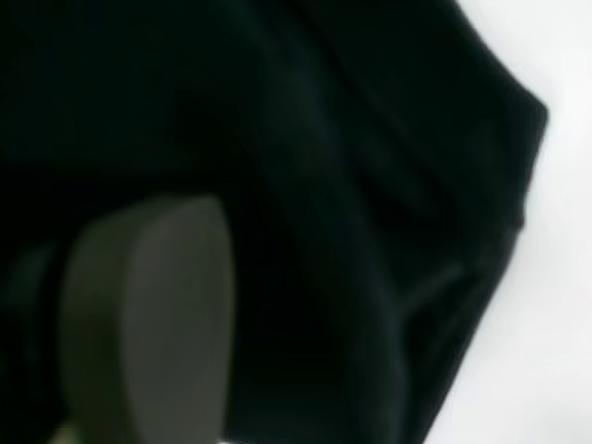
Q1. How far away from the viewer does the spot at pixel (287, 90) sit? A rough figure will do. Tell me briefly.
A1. 176 mm.

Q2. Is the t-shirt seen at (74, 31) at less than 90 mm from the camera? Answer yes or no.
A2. No.

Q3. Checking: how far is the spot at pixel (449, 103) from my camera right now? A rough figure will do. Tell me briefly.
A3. 176 mm.

